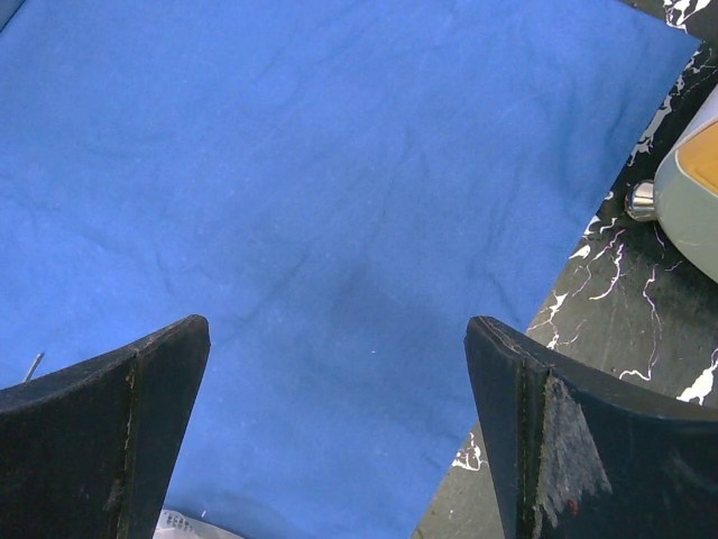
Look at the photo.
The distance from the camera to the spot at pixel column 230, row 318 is 280 mm.
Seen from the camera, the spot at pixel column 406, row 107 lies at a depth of 278 mm.
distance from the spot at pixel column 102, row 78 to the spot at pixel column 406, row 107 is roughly 202 mm
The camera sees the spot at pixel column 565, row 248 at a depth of 271 mm.
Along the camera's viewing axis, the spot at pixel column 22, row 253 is 288 mm out.
